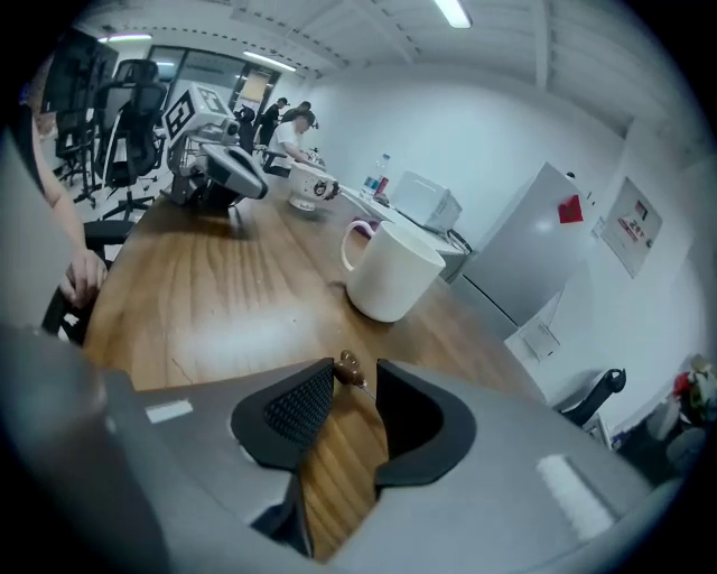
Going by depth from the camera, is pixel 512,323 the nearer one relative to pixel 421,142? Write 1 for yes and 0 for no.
1

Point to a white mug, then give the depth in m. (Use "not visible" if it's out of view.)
391,272, 0.154 metres

